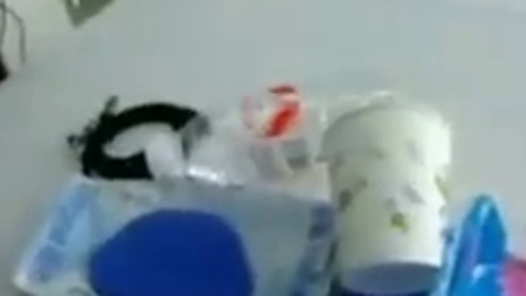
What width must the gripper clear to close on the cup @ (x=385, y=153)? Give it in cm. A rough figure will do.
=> About 5 cm, judging by the image.
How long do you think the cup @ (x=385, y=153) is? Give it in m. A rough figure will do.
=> About 0.09 m, I think.
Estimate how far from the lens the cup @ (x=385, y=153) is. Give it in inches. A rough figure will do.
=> Depth: 9 in.
